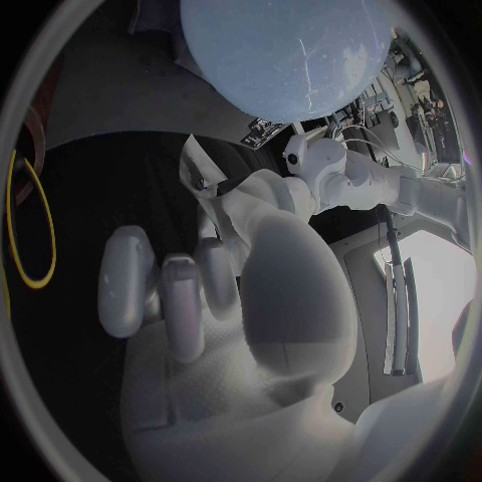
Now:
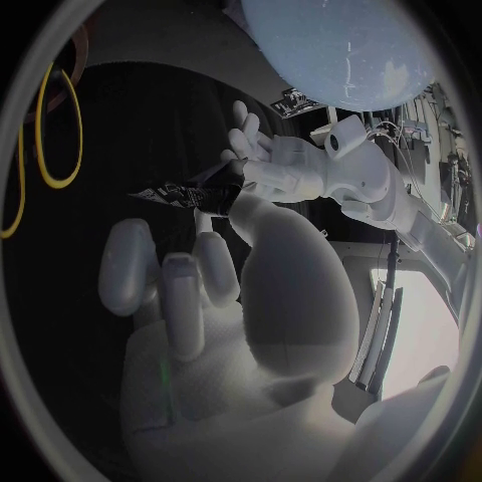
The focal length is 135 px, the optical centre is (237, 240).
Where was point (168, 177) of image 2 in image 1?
[156, 241]
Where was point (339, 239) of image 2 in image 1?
[336, 240]
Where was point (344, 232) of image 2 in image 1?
[338, 231]
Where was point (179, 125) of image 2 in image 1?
[158, 186]
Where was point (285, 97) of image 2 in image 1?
[252, 130]
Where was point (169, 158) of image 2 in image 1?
[154, 221]
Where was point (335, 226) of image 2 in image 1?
[328, 229]
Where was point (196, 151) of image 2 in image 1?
[179, 207]
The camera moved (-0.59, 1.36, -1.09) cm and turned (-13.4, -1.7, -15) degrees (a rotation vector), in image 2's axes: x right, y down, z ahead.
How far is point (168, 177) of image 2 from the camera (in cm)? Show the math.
Match in image 1: (156, 241)
Lens distortion: too large to triangulate
Depth ≈ 46.9 cm
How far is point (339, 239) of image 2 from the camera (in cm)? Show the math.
Match in image 1: (336, 240)
Lens distortion: too large to triangulate
Depth ≈ 247.9 cm
